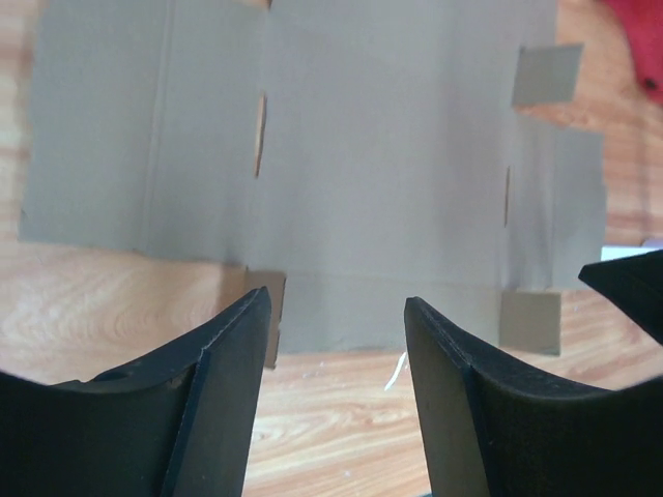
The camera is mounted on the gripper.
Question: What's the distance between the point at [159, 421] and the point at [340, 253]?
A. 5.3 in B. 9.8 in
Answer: B.

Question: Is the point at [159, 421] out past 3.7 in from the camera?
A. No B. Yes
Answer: A.

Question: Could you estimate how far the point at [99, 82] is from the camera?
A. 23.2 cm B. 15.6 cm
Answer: A.

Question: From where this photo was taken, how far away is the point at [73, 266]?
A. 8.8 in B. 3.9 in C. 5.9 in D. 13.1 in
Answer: A.

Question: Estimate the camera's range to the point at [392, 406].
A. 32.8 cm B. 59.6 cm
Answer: A.

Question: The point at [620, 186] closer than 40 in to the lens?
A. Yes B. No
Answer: A.

